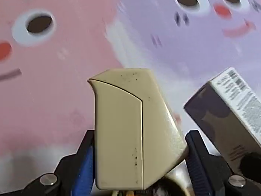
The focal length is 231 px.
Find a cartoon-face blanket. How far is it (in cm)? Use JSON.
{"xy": [103, 21], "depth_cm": 32.6}
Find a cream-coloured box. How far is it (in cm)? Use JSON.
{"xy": [131, 129], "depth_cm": 10.4}
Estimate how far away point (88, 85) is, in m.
0.28
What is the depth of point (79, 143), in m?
0.24
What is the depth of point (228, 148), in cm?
14.3
